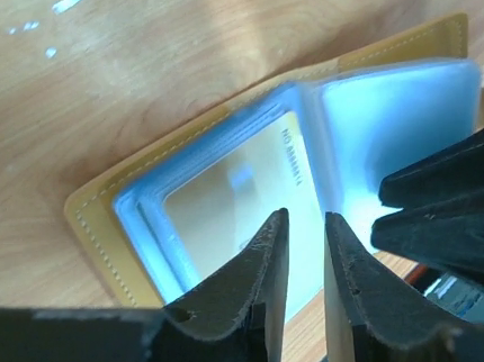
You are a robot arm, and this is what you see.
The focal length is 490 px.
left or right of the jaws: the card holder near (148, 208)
Left.
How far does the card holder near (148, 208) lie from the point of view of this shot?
5.5in.
